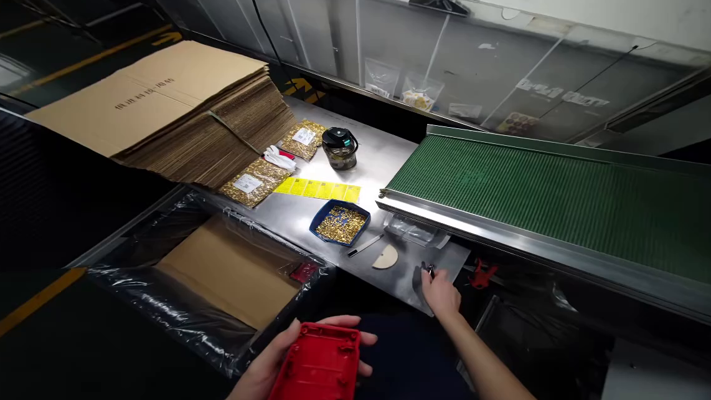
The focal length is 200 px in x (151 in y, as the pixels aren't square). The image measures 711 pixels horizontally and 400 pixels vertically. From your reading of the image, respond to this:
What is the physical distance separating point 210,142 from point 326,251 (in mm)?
570

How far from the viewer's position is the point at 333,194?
773 mm

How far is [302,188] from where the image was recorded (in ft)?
2.505

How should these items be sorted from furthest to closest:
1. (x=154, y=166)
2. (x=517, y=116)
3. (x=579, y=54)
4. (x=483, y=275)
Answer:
(x=483, y=275)
(x=154, y=166)
(x=517, y=116)
(x=579, y=54)

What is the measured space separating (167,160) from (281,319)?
2.083 feet

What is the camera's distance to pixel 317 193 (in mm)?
743

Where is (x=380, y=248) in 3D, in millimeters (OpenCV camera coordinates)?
(85, 209, 653)

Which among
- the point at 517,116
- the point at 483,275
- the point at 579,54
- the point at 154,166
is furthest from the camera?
the point at 483,275

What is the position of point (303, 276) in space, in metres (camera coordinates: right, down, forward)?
(-0.164, 0.322, 0.649)

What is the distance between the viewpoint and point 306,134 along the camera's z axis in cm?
80.5

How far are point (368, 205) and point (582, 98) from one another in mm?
631

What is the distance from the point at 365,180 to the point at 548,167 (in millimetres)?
542

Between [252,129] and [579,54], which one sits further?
[252,129]

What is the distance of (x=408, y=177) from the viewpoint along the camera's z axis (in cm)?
55.4

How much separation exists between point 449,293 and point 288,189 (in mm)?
651

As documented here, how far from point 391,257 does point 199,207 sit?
665 millimetres

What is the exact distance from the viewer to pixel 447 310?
0.432 meters

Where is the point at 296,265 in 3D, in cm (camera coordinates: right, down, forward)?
(-19.4, 29.0, 68.3)

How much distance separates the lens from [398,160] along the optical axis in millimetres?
780

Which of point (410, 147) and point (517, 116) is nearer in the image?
point (517, 116)

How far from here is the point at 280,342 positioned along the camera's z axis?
21.9 centimetres

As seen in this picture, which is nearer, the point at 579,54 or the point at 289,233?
the point at 579,54

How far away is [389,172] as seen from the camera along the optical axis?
2.542ft
